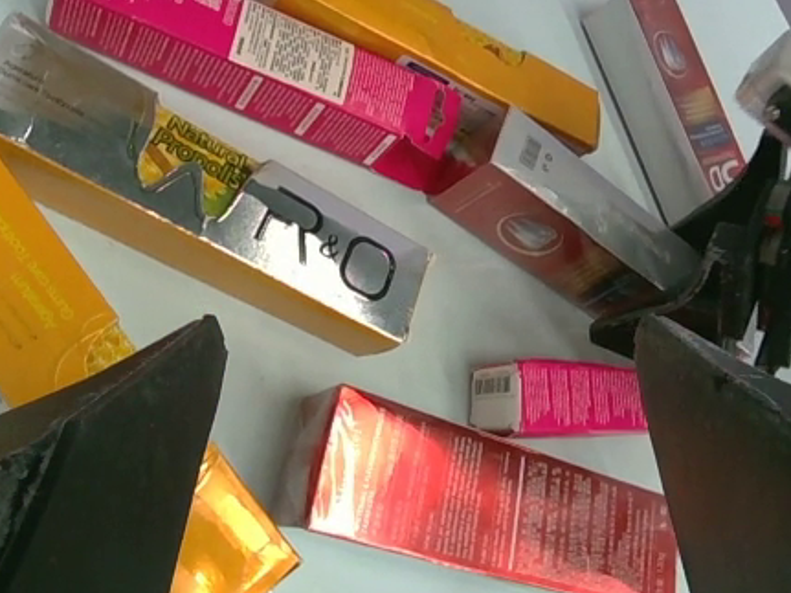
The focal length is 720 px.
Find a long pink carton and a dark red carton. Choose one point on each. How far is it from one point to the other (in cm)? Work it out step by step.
Long pink carton: pixel (246, 54), depth ~ 31.0 cm
Dark red carton: pixel (483, 503), depth ~ 30.1 cm
Offset in the image plane ~ 21.7 cm
Depth offset = 31.0 - 30.1 = 0.9 cm
Distance = sqrt(offset in the image plane**2 + depth offset**2) = sqrt(21.7**2 + 0.9**2) = 21.7 cm
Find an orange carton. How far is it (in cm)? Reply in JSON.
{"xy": [8, 290], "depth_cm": 22.2}
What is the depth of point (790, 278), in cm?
31.0
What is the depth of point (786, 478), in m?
0.085
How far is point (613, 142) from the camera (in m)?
0.487
